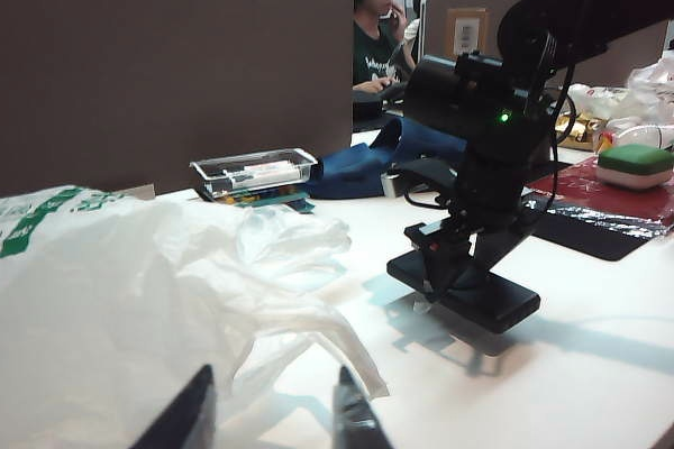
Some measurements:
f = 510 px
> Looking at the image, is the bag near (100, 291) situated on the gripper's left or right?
I'd say left.
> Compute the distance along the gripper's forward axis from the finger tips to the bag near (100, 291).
18.4 centimetres along the approach axis.
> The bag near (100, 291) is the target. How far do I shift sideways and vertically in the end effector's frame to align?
Go 13.4 centimetres to the left and 13.9 centimetres down.
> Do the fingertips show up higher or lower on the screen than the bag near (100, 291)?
In the picture, the fingertips appear lower than the bag near (100, 291).
